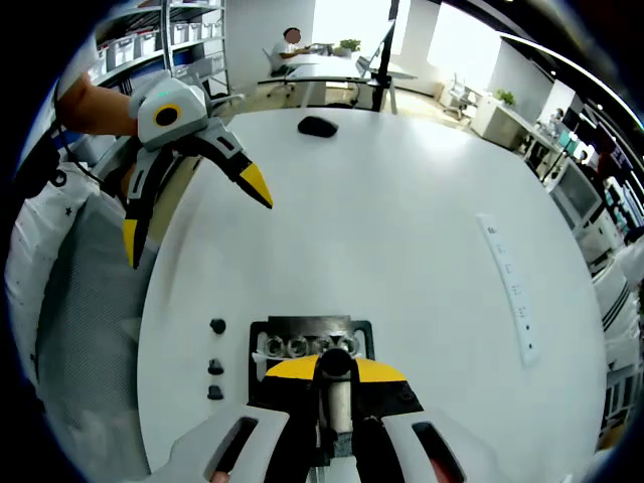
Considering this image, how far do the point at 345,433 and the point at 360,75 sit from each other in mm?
811

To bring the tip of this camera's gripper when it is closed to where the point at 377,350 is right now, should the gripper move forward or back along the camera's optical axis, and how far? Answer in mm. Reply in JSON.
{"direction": "forward", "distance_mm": 94}

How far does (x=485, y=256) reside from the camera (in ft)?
0.985

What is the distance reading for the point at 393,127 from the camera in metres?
0.504

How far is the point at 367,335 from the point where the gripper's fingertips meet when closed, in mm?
108

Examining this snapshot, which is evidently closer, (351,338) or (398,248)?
(351,338)

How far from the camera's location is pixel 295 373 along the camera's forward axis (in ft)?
0.272

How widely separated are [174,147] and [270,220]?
0.173 meters

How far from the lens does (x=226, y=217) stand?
298 mm

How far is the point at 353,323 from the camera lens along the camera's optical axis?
0.762ft

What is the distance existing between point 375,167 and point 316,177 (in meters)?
0.122

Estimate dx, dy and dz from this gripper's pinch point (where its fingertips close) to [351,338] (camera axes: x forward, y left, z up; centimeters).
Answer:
(5.2, -1.3, -1.0)

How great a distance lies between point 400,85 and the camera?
10.222 ft

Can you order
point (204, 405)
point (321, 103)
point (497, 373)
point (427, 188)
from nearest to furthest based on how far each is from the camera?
point (204, 405), point (497, 373), point (427, 188), point (321, 103)

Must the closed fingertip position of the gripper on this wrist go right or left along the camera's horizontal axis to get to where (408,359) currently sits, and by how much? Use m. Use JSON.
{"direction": "right", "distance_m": 0.083}

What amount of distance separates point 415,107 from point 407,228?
3609 millimetres

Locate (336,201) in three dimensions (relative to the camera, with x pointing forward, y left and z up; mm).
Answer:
(328, -7, 87)

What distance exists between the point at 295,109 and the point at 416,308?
0.621 meters

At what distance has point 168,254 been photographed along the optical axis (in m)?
0.259

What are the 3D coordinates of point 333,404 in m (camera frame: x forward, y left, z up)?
(0.163, -0.001, -0.135)

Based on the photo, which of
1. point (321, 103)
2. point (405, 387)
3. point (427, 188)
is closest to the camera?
point (405, 387)

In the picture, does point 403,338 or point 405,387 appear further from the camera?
point 403,338

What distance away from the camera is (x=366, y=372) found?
86 millimetres

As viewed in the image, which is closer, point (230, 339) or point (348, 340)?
point (348, 340)

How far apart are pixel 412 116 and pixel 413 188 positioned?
2916 millimetres

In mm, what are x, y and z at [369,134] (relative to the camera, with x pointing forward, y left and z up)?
(461, -93, 304)

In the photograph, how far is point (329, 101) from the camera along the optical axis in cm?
241.6
